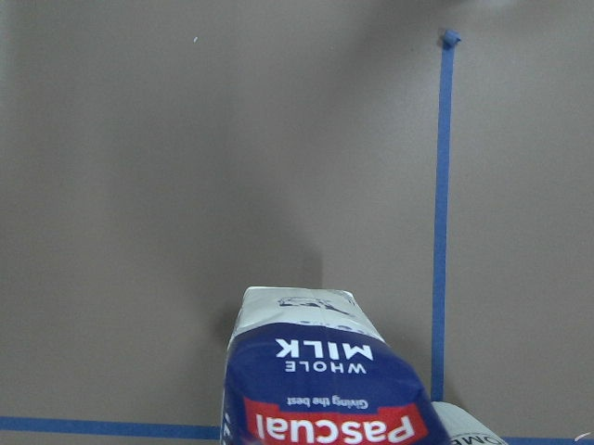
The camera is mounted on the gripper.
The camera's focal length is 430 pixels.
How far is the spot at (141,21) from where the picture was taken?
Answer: 13.3 inches
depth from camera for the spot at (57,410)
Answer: 12.6 inches
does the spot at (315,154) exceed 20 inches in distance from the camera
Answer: Nope
